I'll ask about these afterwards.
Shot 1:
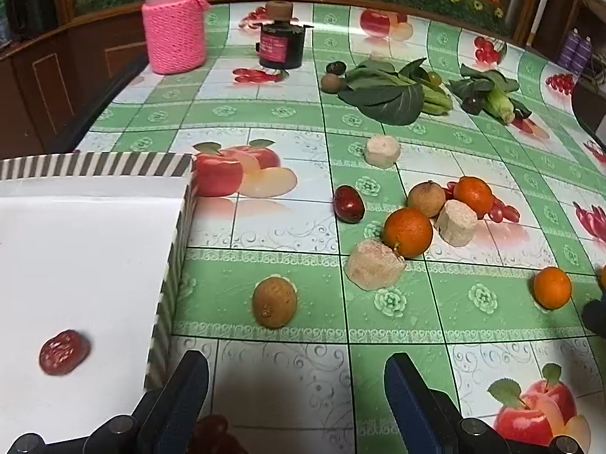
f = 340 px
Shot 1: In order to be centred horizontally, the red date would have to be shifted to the right.
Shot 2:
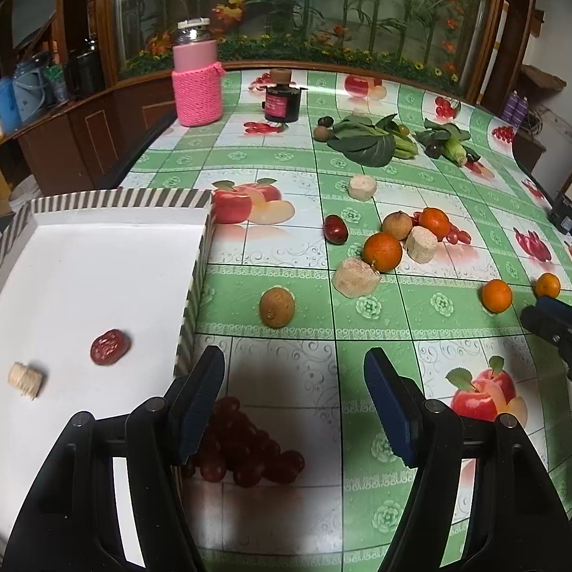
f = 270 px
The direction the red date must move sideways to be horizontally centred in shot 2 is right.
